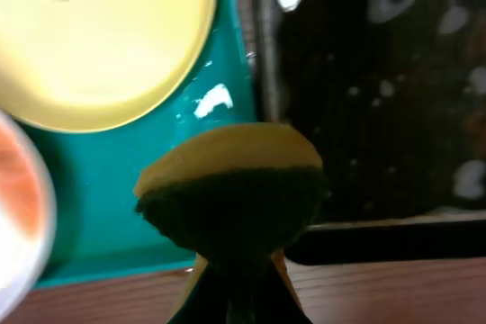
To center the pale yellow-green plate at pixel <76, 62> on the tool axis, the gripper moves 0.110 metres left and 0.050 metres up.
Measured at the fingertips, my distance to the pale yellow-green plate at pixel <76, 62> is 0.180 metres.
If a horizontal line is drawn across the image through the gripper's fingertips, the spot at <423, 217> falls above it.
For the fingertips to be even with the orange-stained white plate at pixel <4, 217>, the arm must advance 0.111 metres.
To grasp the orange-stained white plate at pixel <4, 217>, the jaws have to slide left.
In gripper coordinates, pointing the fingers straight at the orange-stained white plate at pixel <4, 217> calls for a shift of 0.181 metres left and 0.061 metres down.
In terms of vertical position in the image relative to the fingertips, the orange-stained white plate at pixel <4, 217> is further up.
